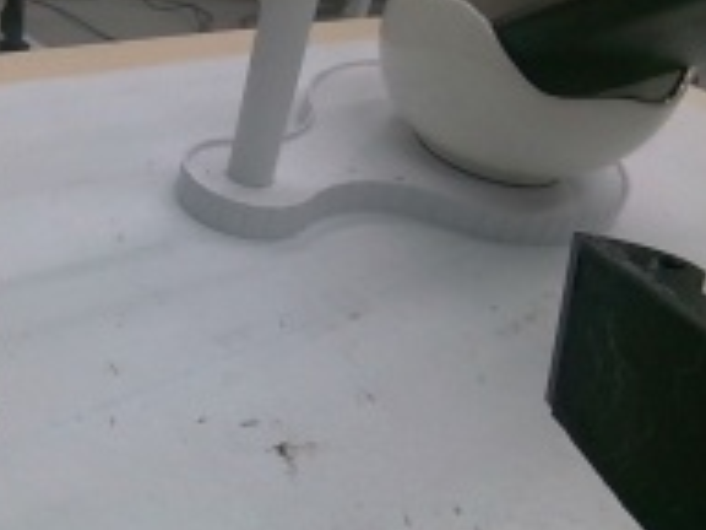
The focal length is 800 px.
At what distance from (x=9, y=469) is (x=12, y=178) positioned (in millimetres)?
147

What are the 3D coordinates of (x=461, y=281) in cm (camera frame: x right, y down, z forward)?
(4.1, 0.7, 33.3)

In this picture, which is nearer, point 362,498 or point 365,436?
point 362,498

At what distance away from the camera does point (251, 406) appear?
239mm

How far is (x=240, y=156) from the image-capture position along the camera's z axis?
1.044ft

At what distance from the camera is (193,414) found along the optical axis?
0.229m

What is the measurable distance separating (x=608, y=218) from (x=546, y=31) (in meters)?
0.121

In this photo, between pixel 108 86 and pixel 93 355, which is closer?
pixel 93 355

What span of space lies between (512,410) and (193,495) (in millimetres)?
116

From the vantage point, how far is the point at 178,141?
363 millimetres

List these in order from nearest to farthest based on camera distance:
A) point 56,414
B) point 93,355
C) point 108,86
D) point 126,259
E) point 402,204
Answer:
point 56,414, point 93,355, point 126,259, point 402,204, point 108,86

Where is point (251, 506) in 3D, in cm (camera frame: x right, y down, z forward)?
(-2.7, 6.4, 20.9)

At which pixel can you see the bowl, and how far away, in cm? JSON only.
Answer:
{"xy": [505, 75], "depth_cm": 33.3}

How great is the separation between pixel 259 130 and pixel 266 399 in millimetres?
117

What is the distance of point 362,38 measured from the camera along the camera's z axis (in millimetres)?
566

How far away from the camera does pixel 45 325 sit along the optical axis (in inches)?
9.44

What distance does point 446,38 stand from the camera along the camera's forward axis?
1.116 ft

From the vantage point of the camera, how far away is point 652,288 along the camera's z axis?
0.093 metres
